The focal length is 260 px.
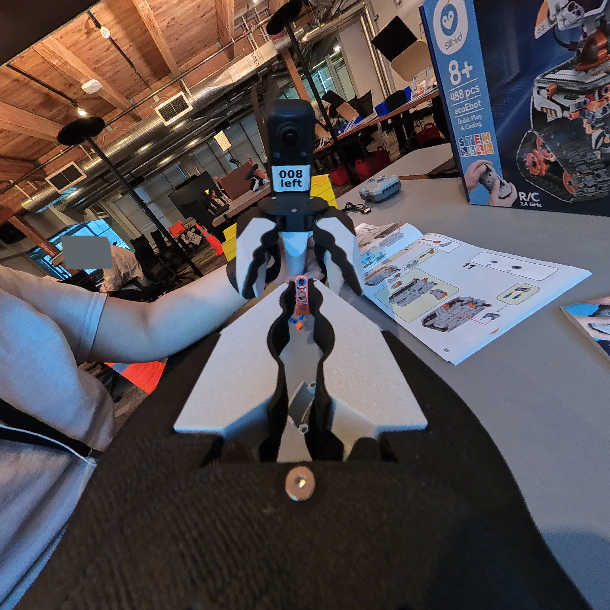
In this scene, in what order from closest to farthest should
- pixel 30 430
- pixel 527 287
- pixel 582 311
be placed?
pixel 582 311
pixel 527 287
pixel 30 430

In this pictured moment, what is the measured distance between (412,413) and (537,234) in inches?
11.27

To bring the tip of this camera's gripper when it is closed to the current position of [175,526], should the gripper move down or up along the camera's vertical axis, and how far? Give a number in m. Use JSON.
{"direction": "down", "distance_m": 0.052}

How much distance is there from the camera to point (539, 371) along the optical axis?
0.158 meters

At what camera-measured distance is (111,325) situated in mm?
390

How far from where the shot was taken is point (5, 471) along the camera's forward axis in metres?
0.219

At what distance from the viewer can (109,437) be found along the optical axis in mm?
326

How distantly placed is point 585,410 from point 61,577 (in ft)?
0.681

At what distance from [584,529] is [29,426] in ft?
1.361

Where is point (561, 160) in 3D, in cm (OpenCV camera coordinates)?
(22.8, -12.8, 22.7)

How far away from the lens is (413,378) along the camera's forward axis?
0.077 meters

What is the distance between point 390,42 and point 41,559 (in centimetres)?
289.0

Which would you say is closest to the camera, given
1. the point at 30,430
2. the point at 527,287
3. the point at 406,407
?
the point at 406,407

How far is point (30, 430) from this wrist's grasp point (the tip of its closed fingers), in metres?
0.318

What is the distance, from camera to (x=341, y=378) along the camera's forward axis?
77 mm

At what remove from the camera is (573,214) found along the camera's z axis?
0.247 meters

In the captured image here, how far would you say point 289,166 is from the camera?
25.5cm

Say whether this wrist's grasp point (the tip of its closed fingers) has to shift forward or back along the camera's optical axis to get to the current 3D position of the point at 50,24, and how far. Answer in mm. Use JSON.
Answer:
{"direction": "forward", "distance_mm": 1688}

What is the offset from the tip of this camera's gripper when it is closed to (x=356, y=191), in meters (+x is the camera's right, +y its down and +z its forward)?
(0.151, -0.312, 0.582)

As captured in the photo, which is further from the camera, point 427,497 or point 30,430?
point 30,430

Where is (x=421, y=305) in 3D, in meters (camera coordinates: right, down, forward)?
(0.114, 0.001, 0.252)

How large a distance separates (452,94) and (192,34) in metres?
6.912

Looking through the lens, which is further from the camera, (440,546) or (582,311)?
(582,311)

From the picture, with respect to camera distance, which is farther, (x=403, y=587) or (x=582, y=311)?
(x=582, y=311)

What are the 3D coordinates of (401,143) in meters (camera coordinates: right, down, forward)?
(1.118, -1.880, 2.978)

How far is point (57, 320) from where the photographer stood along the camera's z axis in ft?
1.184

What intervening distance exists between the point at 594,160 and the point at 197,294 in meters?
0.453
